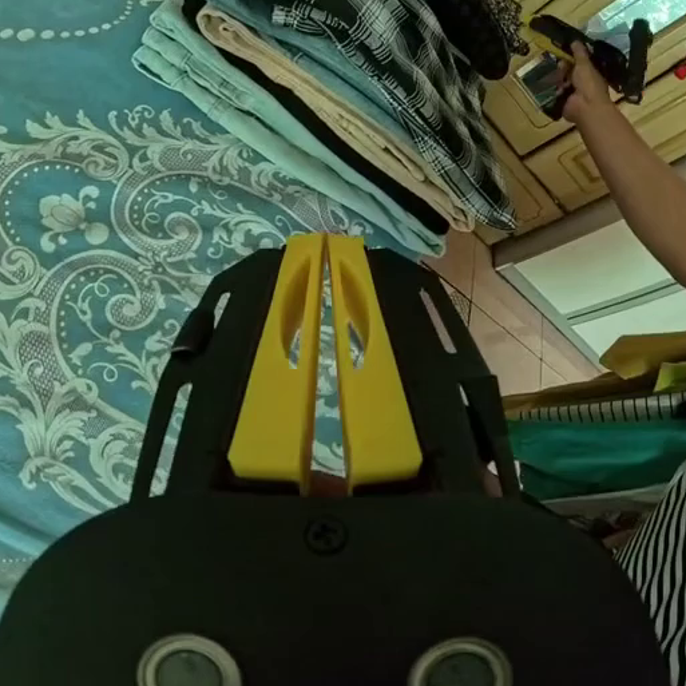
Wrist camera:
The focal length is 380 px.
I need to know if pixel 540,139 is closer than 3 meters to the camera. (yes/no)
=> Yes
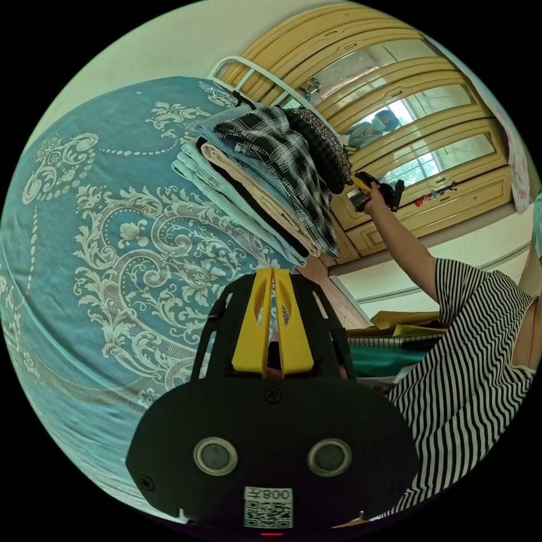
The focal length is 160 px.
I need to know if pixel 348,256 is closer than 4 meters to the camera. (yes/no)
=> Yes
